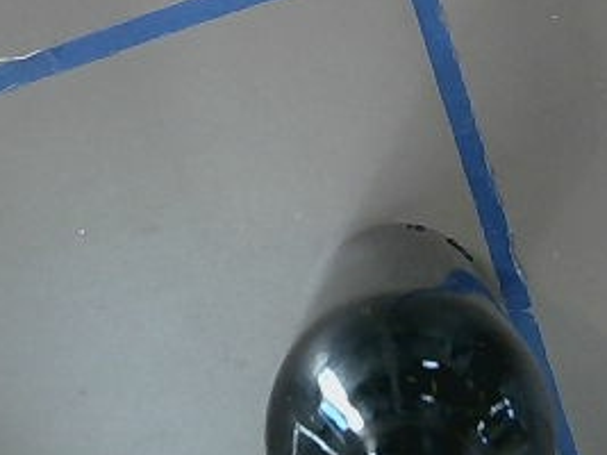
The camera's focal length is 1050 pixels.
So how far away from us is pixel (410,158) in this picture? Tell me briefly.
Answer: Maybe 0.400 metres.
So how far away from us is pixel (12,110) in this picture? Tell me briefly.
Answer: Maybe 0.411 metres.
So how far away from us is pixel (567,60) in this picture? Tell me briefly.
Answer: Maybe 0.390 metres.
